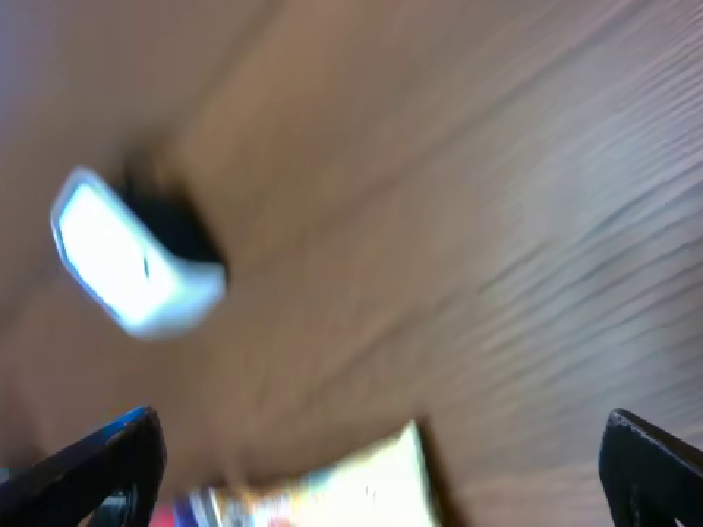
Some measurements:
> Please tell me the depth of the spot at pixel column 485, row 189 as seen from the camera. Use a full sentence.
In this image, the depth of the spot at pixel column 485, row 189 is roughly 282 millimeters.
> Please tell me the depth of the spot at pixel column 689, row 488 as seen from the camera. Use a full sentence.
In this image, the depth of the spot at pixel column 689, row 488 is roughly 66 millimeters.
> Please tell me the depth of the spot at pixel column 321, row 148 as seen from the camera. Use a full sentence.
In this image, the depth of the spot at pixel column 321, row 148 is roughly 352 millimeters.
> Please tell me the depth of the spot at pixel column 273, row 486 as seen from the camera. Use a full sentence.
In this image, the depth of the spot at pixel column 273, row 486 is roughly 419 millimeters.
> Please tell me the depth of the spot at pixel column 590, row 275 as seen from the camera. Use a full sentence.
In this image, the depth of the spot at pixel column 590, row 275 is roughly 252 millimeters.
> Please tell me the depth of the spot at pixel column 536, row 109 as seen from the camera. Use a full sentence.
In this image, the depth of the spot at pixel column 536, row 109 is roughly 260 millimeters.
